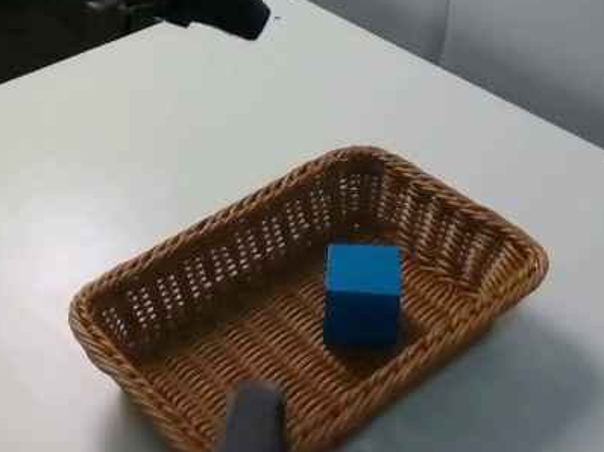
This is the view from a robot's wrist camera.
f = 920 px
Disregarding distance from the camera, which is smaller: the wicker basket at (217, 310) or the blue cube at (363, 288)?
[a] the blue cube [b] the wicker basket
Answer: [a]
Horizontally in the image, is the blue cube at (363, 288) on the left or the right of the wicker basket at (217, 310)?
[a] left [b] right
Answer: [b]
